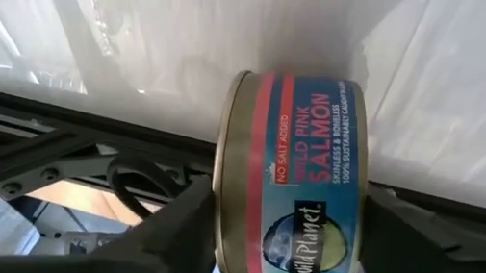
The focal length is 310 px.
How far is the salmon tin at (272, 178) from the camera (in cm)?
9.2
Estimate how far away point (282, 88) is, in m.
0.10
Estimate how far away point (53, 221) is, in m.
2.58
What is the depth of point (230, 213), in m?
0.09
